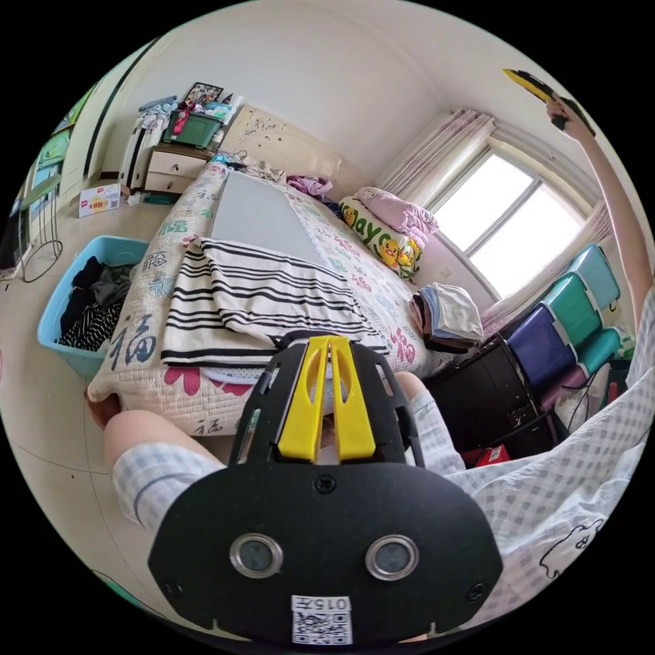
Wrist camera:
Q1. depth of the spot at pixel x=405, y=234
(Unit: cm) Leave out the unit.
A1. 151.9

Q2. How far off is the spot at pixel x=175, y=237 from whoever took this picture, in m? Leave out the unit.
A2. 0.422

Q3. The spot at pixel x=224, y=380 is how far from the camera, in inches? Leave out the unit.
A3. 11.5

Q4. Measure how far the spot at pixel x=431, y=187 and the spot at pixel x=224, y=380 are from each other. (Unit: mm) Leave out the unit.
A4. 2718

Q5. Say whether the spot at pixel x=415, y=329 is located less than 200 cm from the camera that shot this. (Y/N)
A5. Y

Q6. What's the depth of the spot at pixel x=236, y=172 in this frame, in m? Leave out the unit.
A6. 1.141

